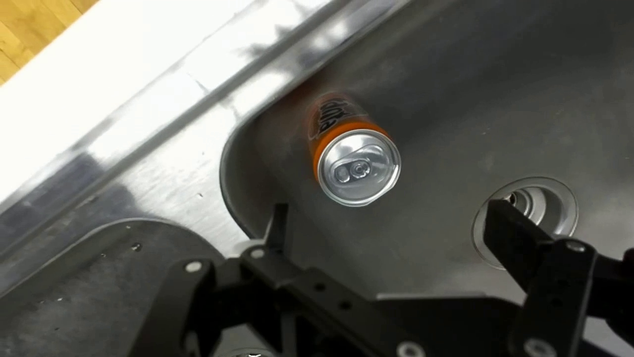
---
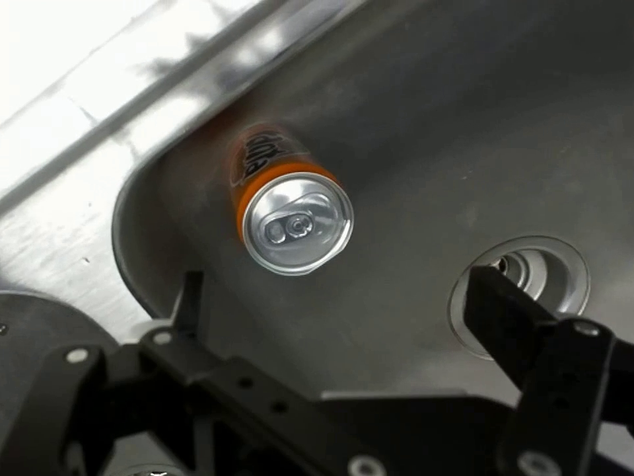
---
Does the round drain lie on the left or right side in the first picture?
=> right
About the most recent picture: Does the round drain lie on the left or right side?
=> right
